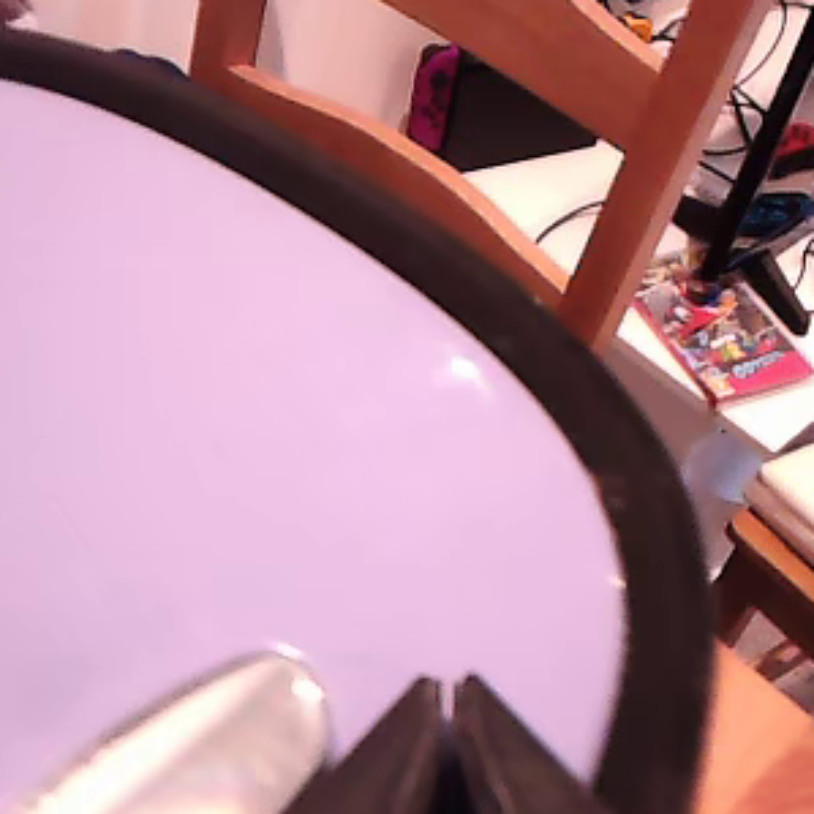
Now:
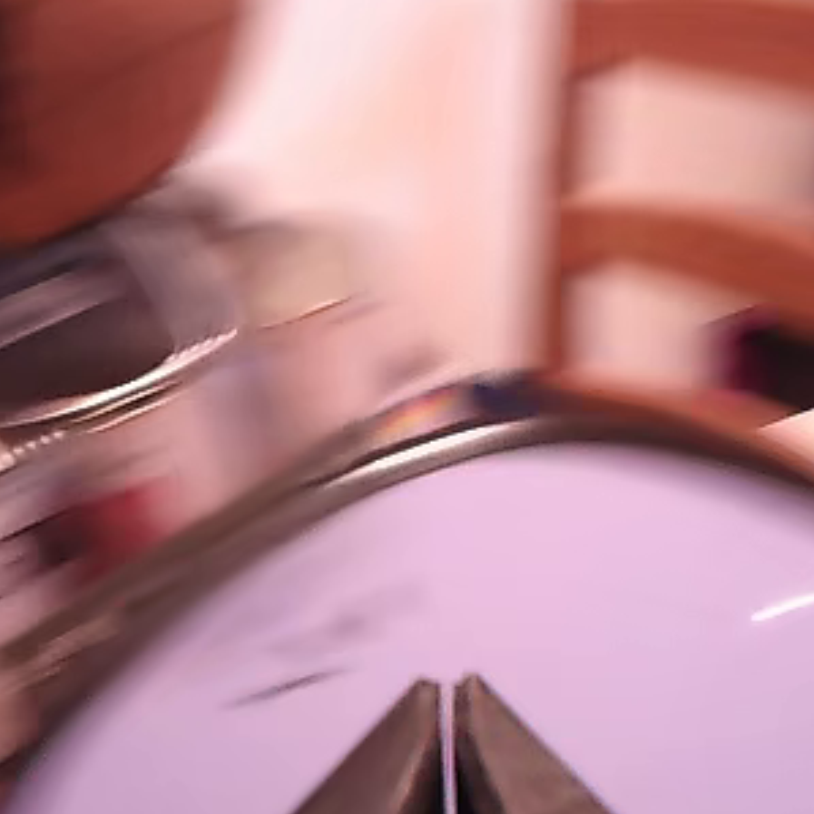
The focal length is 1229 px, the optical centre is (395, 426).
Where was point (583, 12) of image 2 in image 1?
out of view
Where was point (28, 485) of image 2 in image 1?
out of view
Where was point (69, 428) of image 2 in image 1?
out of view
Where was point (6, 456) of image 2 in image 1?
out of view
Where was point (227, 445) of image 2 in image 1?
out of view
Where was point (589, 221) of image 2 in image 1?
out of view
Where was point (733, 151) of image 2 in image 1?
out of view
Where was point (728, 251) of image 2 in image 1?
out of view
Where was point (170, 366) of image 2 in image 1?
out of view
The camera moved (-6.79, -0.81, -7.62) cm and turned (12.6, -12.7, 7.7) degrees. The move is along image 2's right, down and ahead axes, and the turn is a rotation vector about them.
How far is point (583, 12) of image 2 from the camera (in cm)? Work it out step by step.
In image 1: out of view, so can't triangulate
Depth ≈ 87.8 cm
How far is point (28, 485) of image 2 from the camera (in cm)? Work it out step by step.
In image 1: out of view, so can't triangulate
Depth ≈ 53.5 cm
